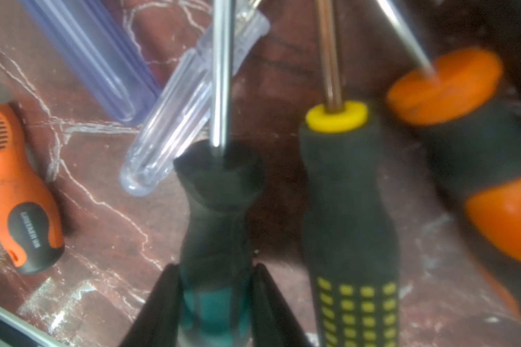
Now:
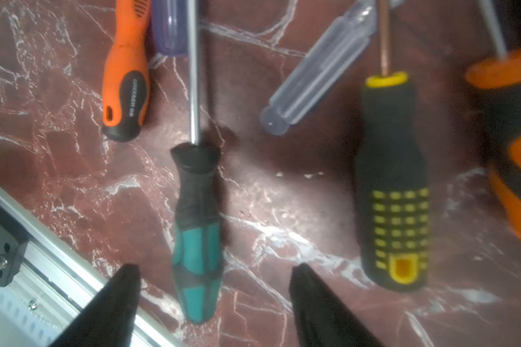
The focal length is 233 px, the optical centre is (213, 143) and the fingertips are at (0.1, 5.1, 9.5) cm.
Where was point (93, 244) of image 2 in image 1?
[86, 344]
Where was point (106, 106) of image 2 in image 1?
[6, 249]
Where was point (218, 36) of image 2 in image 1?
[90, 134]
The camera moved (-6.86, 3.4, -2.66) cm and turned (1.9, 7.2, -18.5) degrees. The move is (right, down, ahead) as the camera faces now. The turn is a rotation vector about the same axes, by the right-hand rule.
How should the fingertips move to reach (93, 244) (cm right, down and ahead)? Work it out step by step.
In image 1: (86, 344)
Lens distortion: small
With the camera's turn undone = (86, 344) rotated by (-1.9, -7.2, 18.5) degrees = (-28, 316)
Parallax in x = -28 − 93 = -121 px
Pixels from centre = -28 − 213 = -241 px
Depth = (focal length × move right − pixels from centre × move ahead) / parallax = (233 × (-6.86) − (-241) × (-2.66)) / (-121) = (-1598.38 − 641.06) / (-121) = -2239.44 / (-121) = 18.5 cm
Right of the camera ≈ -9.6 cm
Down from the camera ≈ 7.6 cm
From the fingertips = (right, down, depth) − fingertips = (-9.6, 7.6, 18.5) − (0.1, 5.1, 9.5) = (-9.7, 2.5, 9.0) cm
Between the fingers? no
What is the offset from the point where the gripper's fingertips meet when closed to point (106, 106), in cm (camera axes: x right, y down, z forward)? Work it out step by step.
In image 1: (6, 249)
Lens distortion: small
With the camera's turn undone = (6, 249) rotated by (-1.9, -7.2, 18.5) degrees = (-86, 186)
Parallax in x = -86 − 106 = -192 px
Pixels from centre = -86 − 213 = -299 px
Depth = (focal length × move right − pixels from centre × move ahead) / parallax = (233 × (-6.86) − (-299) × (-2.66)) / (-192) = (-1598.38 − 795.34) / (-192) = -2393.72 / (-192) = 12.5 cm
Right of the camera ≈ -5.7 cm
Down from the camera ≈ -1.8 cm
From the fingertips = (right, down, depth) − fingertips = (-5.7, -1.8, 12.5) − (0.1, 5.1, 9.5) = (-5.8, -6.9, 3.0) cm
Between the fingers? no
